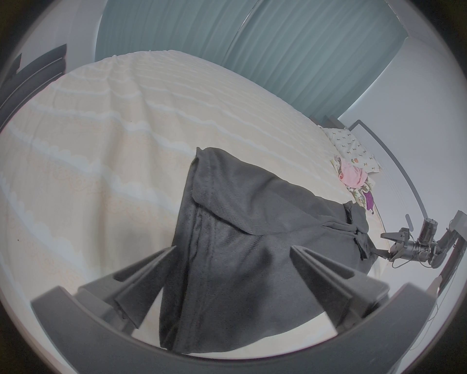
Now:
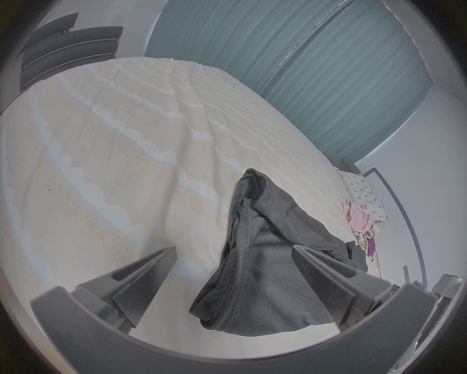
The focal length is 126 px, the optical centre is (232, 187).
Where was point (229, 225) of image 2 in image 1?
[179, 226]
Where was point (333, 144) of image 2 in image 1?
[311, 103]
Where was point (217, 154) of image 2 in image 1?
[158, 141]
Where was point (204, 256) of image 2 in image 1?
hidden
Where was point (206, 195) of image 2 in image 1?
[144, 196]
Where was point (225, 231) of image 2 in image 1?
[174, 235]
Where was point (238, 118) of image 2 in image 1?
[191, 93]
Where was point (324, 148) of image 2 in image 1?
[303, 107]
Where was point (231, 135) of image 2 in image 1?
[178, 114]
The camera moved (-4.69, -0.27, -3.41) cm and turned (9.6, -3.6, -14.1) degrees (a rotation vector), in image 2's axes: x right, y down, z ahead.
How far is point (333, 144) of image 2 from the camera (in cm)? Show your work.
Same point in image 1: (311, 103)
Lens distortion: too large to triangulate
Depth ≈ 135.8 cm
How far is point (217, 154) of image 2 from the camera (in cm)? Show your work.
Same point in image 1: (158, 141)
Lens distortion: too large to triangulate
Depth ≈ 18.8 cm
